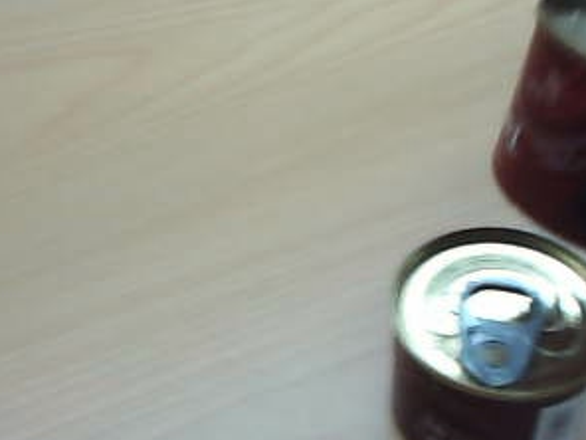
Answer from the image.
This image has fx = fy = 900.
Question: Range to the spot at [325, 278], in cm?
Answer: 27.8

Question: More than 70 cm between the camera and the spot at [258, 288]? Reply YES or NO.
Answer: NO

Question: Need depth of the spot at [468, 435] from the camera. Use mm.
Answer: 207

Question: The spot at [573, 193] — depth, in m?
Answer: 0.185

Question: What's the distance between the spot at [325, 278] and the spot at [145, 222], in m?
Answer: 0.066

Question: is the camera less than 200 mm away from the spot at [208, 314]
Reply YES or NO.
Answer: NO

